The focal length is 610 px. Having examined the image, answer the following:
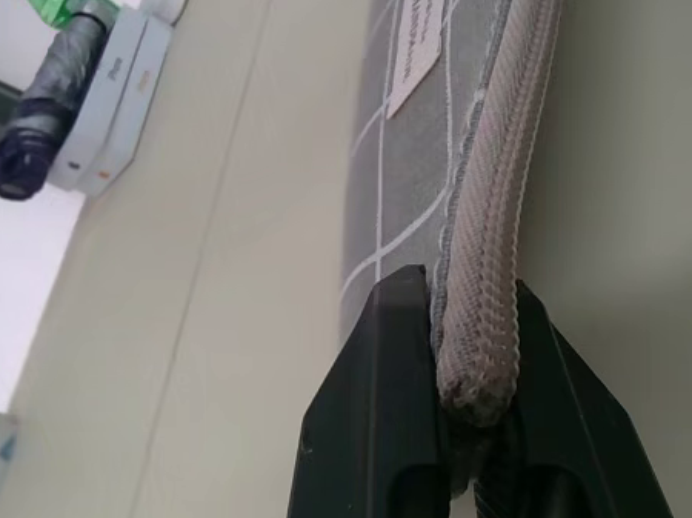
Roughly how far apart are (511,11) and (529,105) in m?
0.019

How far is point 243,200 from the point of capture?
0.303 metres

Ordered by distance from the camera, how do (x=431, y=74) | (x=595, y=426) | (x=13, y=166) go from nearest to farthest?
(x=595, y=426) → (x=431, y=74) → (x=13, y=166)

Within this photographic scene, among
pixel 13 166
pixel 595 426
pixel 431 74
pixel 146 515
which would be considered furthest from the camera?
pixel 13 166

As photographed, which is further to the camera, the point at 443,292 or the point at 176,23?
the point at 176,23

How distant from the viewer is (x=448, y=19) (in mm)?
135

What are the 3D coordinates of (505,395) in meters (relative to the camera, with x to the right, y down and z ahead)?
(0.017, 0.014, 0.063)

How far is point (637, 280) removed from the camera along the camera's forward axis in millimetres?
102

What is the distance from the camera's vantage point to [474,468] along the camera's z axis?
69 millimetres

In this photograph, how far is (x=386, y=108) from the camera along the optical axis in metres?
0.157

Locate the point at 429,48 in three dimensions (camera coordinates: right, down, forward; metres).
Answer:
(0.020, -0.050, 0.141)

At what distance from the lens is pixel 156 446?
285 millimetres

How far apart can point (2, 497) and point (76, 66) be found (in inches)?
14.83

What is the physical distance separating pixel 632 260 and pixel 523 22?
4.5 cm

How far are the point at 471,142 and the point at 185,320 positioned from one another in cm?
25.7

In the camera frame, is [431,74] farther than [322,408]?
Yes

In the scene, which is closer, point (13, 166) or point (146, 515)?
point (146, 515)

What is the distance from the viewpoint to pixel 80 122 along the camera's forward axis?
54.1 cm

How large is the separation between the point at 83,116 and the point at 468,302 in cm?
55.1

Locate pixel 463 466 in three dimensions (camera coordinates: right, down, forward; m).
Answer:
(0.013, 0.024, 0.069)

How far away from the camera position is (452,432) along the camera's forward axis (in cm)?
6.6

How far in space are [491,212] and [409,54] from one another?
0.092m

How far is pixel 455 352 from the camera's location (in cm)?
6.5
